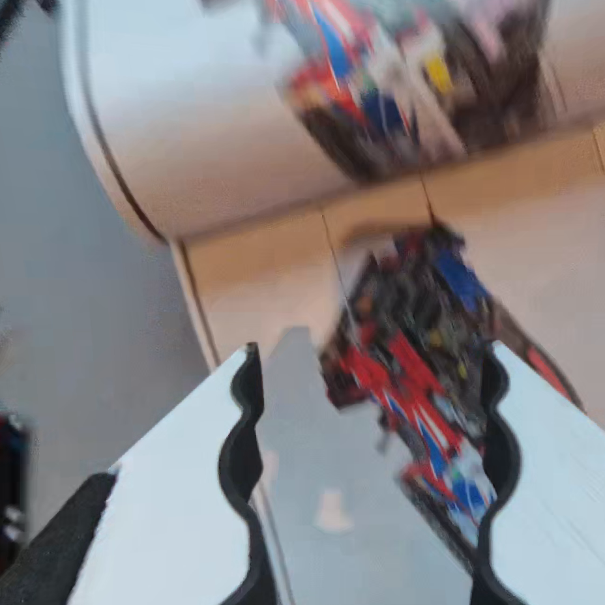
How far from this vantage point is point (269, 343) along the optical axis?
8.35 inches

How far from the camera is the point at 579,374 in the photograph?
0.198 m

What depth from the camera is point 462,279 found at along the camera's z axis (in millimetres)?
203

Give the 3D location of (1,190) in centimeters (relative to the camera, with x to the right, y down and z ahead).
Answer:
(-13.4, -4.5, 28.0)

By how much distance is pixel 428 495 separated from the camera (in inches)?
8.06

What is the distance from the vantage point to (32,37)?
0.296 meters

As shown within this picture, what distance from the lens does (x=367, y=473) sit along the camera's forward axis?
0.211 m

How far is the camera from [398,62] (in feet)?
0.561

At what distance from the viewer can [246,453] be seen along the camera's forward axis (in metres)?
0.101

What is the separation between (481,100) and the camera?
0.565ft
